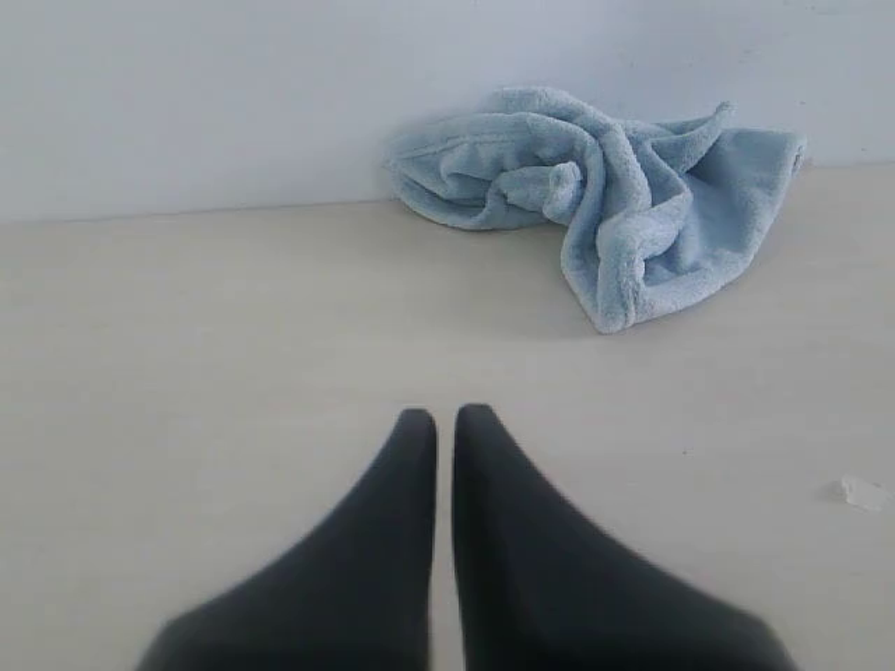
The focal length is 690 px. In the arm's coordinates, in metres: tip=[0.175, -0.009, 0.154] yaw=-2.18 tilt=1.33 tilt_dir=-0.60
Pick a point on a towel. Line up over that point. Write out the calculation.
Towel: pixel (616, 196)
Spot straight below the gripper: below the picture
Gap right in the picture ≈ 0.112 m
Gap up in the picture ≈ 0.356 m
Picture right, in the arm's axes = (cos(yaw), sin(yaw)) = (cos(-2.18), sin(-2.18)) = (-0.572, -0.820)
Picture up, in the arm's axes = (-sin(yaw), cos(yaw)) = (0.820, -0.572)
Move = gap right × picture right + gap up × picture up = 0.112 × (-0.572, -0.820) + 0.356 × (0.820, -0.572) = (0.228, -0.295) m
Goal = tip + move = (0.175, -0.009) + (0.228, -0.295) = (0.403, -0.304) m
Length of the move = √(0.228² + (-0.295)²) = 0.373 m
Lined up before moving (within 0.02 m)? 0.373 ≥ 0.02, so no
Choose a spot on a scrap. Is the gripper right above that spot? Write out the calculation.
Scrap: pixel (860, 489)
Spot straight below the gripper: below the picture
Gap right in the picture ≈ 0.194 m
Gap up in the picture ≈ 0.147 m
Picture right, in the arm's axes = (cos(yaw), sin(yaw)) = (cos(-2.18), sin(-2.18)) = (-0.572, -0.820)
Picture up, in the arm's axes = (-sin(yaw), cos(yaw)) = (0.820, -0.572)
Move = gap right × picture right + gap up × picture up = 0.194 × (-0.572, -0.820) + 0.147 × (0.820, -0.572) = (0.010, -0.243) m
Goal = tip + move = (0.175, -0.009) + (0.010, -0.243) = (0.185, -0.252) m
Length of the move = √(0.010² + (-0.243)²) = 0.243 m
Lined up (within 0.02 m)? 0.243 ≥ 0.02, so no
